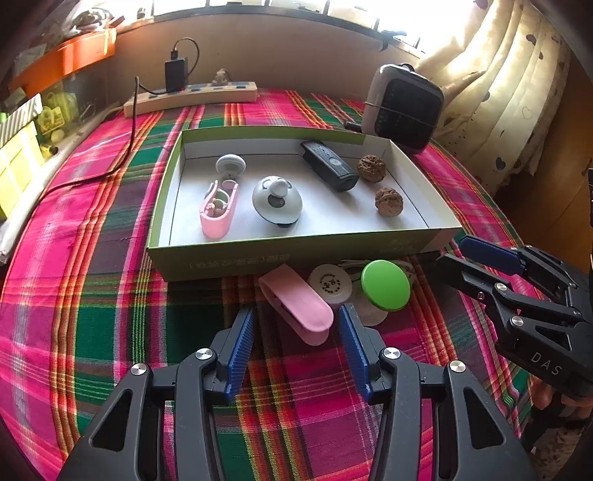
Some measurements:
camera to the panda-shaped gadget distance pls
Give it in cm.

15.9 centimeters

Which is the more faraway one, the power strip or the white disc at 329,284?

The power strip

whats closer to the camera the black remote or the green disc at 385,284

The green disc

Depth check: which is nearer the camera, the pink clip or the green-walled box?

The pink clip

